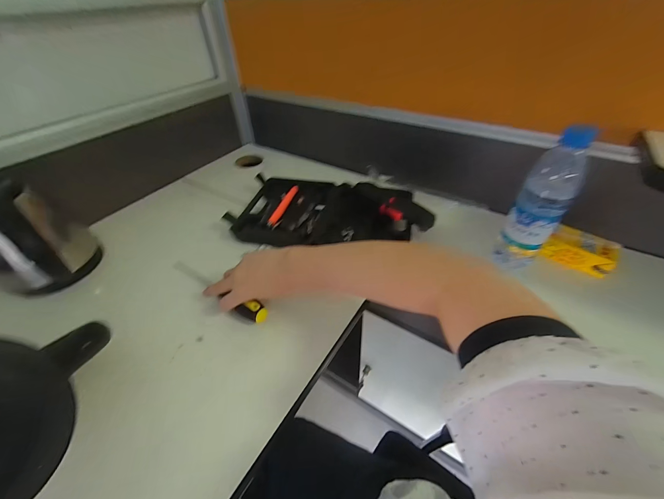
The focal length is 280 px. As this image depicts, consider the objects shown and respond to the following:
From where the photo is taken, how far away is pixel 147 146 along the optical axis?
718 mm

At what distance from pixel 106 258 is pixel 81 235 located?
2.25 inches

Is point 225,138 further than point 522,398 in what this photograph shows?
Yes

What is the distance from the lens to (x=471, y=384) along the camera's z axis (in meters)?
0.193

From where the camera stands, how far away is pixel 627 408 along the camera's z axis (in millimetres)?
145

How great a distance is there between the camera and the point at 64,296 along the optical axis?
1.571 feet

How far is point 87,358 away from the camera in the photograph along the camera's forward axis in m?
0.290

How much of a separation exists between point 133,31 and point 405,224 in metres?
0.969

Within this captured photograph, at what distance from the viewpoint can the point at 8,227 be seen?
40.0 centimetres

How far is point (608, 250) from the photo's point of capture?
17.89 inches

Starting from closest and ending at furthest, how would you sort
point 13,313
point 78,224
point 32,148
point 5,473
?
point 5,473 < point 13,313 < point 78,224 < point 32,148

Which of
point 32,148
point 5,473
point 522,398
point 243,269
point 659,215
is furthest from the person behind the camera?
point 659,215

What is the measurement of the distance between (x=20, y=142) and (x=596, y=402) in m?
0.923

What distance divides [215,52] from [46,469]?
0.858 meters

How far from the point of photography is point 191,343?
1.322ft

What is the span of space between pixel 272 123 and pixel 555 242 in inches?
29.47

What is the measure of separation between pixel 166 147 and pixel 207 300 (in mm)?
539

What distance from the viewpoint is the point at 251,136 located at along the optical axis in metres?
0.881

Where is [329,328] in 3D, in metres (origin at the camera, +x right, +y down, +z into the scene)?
(-0.004, 0.122, 0.436)

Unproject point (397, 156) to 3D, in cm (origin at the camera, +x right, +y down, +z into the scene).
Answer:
(16.5, -23.6, 71.3)

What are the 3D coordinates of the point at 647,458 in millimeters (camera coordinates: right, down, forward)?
(142, 94, 127)

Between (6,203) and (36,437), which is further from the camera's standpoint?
(6,203)

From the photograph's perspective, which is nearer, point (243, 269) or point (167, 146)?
point (243, 269)
